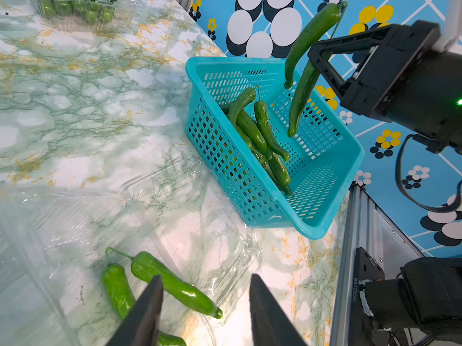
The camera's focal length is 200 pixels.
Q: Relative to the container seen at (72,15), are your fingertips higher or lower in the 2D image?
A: In the 2D image, the fingertips appear lower than the container seen at (72,15).
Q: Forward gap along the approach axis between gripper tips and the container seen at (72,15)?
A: Around 0.341 m forward.
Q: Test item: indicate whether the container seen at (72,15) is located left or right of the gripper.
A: Looks like left.
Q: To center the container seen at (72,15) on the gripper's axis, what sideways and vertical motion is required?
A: Shift 0.213 m left and 0.149 m up.
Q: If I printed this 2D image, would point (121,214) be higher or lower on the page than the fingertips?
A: In the 2D image, point (121,214) appears higher than the fingertips.
